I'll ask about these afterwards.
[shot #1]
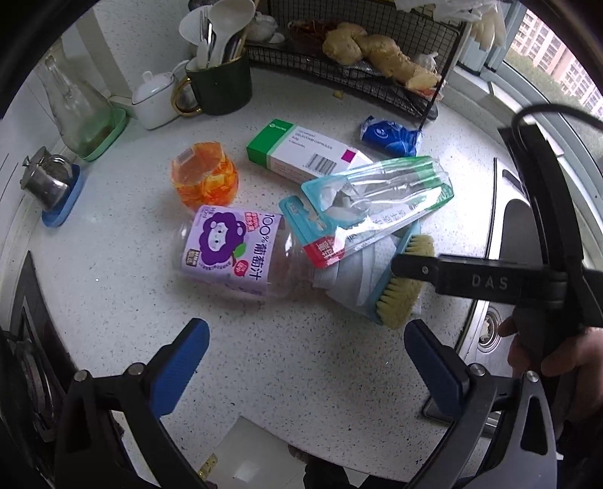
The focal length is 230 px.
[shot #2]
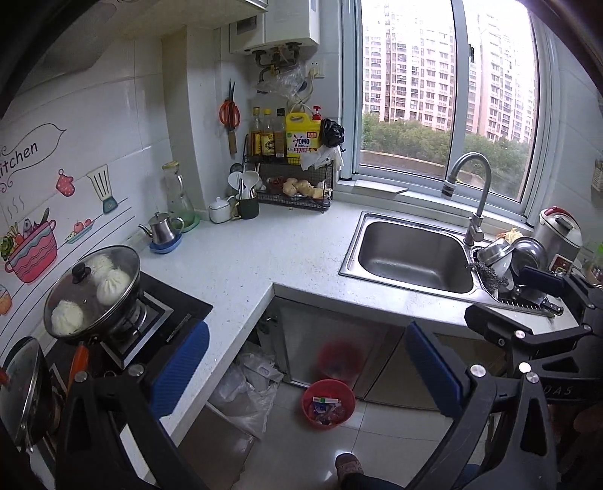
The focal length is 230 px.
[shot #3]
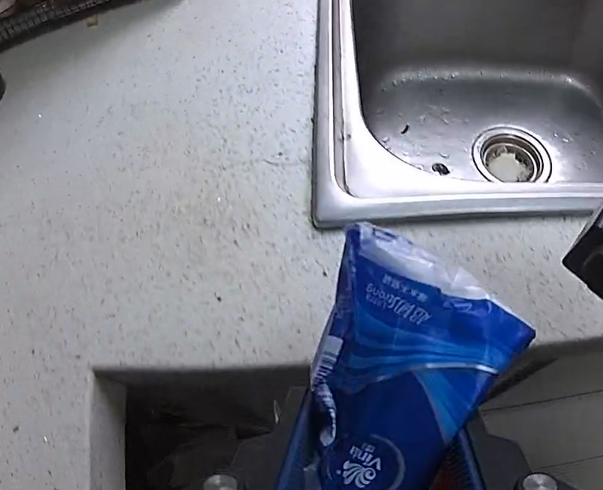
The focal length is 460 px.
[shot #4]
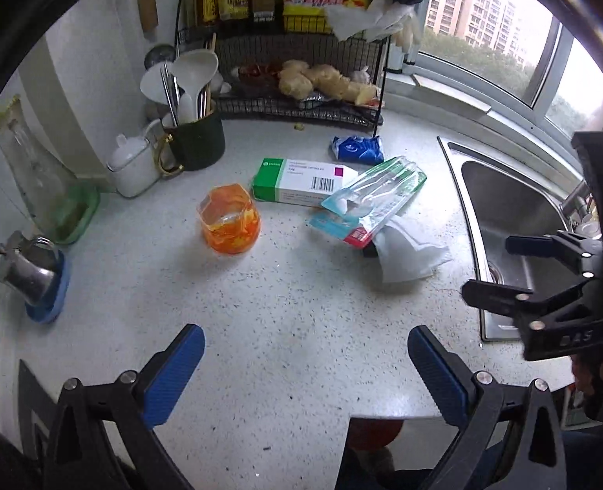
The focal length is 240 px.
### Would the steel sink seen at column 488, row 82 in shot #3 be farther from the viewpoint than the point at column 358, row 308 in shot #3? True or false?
true

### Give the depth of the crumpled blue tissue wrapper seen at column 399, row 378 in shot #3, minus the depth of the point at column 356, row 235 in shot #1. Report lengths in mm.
-78 mm

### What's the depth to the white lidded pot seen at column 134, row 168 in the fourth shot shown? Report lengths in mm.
274 mm

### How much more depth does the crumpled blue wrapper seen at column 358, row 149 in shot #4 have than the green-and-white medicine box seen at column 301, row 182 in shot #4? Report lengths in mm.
50 mm

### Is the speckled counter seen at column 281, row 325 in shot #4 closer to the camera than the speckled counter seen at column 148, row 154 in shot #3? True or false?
true

